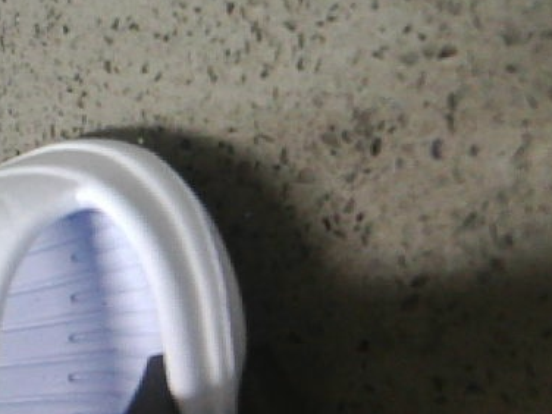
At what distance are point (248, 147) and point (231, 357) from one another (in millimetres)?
48

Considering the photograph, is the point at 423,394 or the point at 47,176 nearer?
the point at 423,394

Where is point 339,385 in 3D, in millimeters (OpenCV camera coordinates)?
(11, 31, 127)

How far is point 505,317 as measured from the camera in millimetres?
110

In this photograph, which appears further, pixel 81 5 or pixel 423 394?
pixel 81 5

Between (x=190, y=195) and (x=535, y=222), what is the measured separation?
0.180 ft

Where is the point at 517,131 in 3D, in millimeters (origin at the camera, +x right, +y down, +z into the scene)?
(35, -11, 109)

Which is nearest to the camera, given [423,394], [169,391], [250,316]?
[169,391]

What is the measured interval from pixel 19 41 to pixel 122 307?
0.08 meters

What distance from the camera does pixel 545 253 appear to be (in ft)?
0.35

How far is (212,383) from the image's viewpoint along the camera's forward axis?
9.9 cm

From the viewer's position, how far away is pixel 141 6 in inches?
6.14

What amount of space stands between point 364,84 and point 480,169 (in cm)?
2.5

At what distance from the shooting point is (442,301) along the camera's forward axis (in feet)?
0.38

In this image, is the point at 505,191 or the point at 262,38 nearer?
the point at 505,191

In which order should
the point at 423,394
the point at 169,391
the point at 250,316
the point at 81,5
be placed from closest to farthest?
the point at 169,391 < the point at 423,394 < the point at 250,316 < the point at 81,5

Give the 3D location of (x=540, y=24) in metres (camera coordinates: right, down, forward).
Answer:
(0.038, -0.026, 0.107)

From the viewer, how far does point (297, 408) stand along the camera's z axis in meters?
0.09

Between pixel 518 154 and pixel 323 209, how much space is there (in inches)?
1.34

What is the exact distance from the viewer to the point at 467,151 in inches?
4.46

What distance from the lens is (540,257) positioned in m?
0.11

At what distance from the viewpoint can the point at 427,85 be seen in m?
0.12
